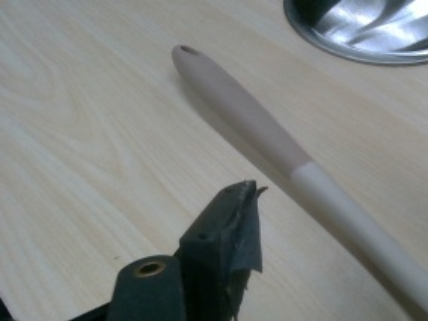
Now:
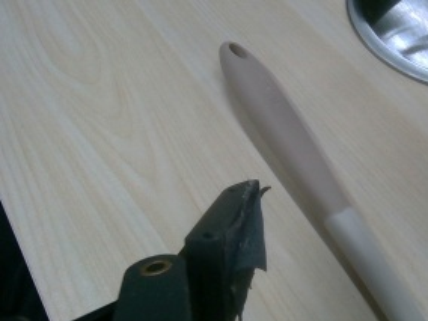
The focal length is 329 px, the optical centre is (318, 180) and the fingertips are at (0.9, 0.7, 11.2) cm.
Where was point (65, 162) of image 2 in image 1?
[24, 169]
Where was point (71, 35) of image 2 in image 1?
[22, 61]
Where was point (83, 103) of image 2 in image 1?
[38, 116]
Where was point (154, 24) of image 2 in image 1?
[106, 43]
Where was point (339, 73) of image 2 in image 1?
[286, 63]
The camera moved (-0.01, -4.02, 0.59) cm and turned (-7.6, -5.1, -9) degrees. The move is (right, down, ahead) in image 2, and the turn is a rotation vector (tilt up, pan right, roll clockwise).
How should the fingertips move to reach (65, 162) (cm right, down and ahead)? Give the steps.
Same point in image 1: (24, 169)
Lens distortion: small
Corrected for the turn = (24, 169) rotated by (7.6, 5.1, 9) degrees = (76, 86)
Parallax in y = 86 - 162 = -76 px
Pixels from centre = 86 - 180 = -94 px
Depth = (focal length × move down - pixels from centre × move ahead) / parallax = (329 × (-4.02) - (-94) × 0.59) / (-76) = (-1322.58 - (-55.46)) / (-76) = -1267.12 / (-76) = 16.7 cm
Right of the camera ≈ -13.0 cm
Down from the camera ≈ -1.0 cm
Offset = (right, down, depth) - fingertips = (-13.0, -1.0, 16.7) - (0.9, 0.7, 11.2) = (-13.9, -1.7, 5.5) cm
If I closed now, would that point be between the fingertips? no
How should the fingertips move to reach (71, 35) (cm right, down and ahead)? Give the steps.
Same point in image 1: (22, 61)
Lens distortion: small
Corrected for the turn = (22, 61) rotated by (7.6, 5.1, 9) degrees = (79, -24)
Parallax in y = -24 - 35 = -59 px
Pixels from centre = -24 - 180 = -204 px
Depth = (focal length × move down - pixels from centre × move ahead) / parallax = (329 × (-4.02) - (-204) × 0.59) / (-59) = (-1322.58 - (-120.36)) / (-59) = -1202.22 / (-59) = 20.4 cm
Right of the camera ≈ -15.5 cm
Down from the camera ≈ -9.1 cm
Offset = (right, down, depth) - fingertips = (-15.5, -9.1, 20.4) - (0.9, 0.7, 11.2) = (-16.4, -9.8, 9.2) cm
If I closed now, would that point be between the fingertips? no
